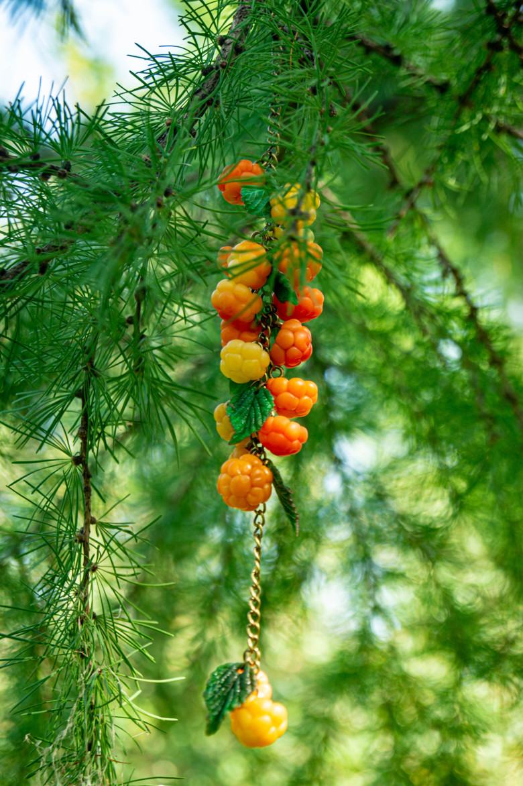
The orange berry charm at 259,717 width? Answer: about 1.5 centimetres
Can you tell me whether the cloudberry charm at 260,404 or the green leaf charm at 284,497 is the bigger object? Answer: the cloudberry charm
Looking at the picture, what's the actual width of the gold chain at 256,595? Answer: about 0.3 centimetres
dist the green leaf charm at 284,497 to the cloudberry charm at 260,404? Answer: about 3.0 centimetres
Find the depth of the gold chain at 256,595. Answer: about 20.3 centimetres
